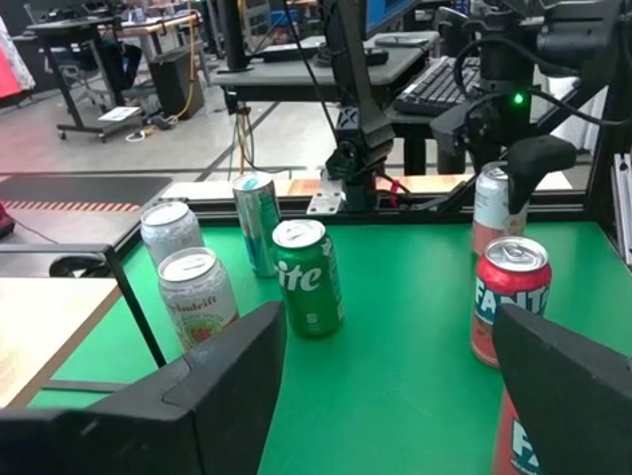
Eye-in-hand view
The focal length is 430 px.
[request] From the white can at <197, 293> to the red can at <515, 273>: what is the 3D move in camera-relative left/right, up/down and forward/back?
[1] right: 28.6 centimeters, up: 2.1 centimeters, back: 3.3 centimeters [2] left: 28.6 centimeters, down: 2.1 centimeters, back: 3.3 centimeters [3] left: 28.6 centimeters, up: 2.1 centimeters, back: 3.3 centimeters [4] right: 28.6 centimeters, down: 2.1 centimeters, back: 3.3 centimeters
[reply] [1]
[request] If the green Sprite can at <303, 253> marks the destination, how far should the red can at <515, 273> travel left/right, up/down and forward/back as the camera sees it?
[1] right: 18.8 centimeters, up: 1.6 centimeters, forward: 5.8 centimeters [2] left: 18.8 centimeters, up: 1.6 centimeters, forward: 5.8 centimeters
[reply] [2]
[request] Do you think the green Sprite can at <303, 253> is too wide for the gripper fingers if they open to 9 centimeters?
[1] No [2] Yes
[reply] [1]
